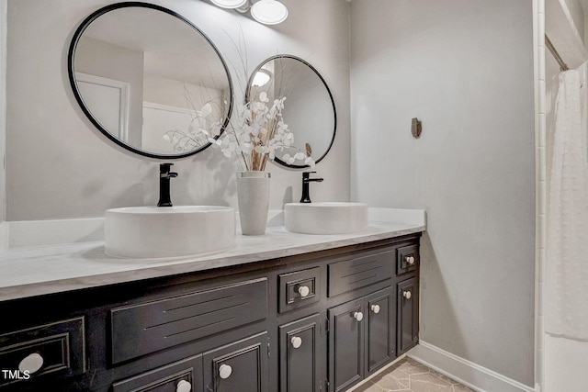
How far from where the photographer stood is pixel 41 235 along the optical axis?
1.09 m

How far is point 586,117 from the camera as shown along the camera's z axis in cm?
198

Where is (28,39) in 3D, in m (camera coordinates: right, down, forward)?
(-0.99, -0.58, 1.09)

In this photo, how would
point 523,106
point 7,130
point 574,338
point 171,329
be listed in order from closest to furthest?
1. point 171,329
2. point 7,130
3. point 523,106
4. point 574,338

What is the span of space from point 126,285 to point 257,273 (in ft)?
1.34

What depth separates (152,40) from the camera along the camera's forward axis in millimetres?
1360

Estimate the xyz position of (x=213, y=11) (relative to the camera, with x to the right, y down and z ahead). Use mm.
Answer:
(-427, -981, 1546)

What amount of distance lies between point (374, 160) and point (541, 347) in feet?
4.31

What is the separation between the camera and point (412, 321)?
68.5 inches

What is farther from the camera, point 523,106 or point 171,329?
point 523,106

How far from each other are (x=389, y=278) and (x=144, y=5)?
179cm

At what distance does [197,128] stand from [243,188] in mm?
401

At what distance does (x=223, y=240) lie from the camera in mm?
980

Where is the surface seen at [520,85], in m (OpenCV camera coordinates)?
(1.09, -0.53, 1.40)

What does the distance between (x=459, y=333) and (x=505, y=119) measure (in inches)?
46.0

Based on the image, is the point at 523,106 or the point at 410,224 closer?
the point at 523,106

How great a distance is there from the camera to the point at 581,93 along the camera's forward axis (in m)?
1.94

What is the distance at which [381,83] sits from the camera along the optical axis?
2002mm

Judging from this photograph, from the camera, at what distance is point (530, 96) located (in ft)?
4.49

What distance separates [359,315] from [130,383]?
0.95 meters

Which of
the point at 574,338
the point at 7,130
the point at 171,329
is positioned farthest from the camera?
the point at 574,338

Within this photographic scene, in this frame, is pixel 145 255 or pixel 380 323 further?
pixel 380 323

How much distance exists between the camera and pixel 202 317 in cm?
88
